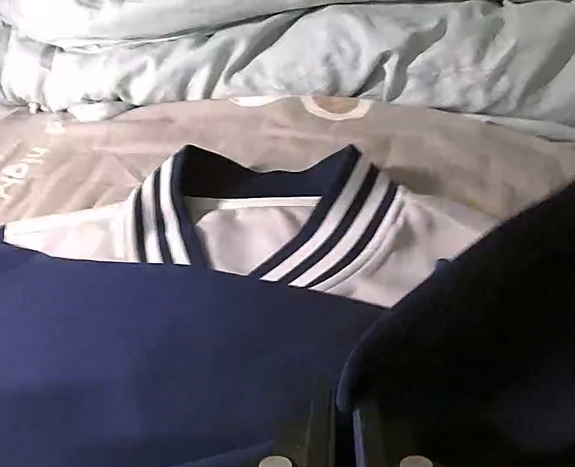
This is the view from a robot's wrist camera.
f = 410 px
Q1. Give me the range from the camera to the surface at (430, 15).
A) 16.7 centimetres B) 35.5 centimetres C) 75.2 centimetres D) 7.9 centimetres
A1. B)

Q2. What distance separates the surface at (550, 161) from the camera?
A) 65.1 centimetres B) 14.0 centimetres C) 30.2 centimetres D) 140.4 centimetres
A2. C)

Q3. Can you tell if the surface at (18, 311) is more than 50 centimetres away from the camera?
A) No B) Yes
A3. A)

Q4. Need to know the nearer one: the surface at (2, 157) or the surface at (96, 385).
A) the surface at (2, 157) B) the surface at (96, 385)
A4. B)

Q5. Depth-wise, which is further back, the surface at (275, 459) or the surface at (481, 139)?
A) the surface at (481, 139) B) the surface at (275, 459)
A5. A)

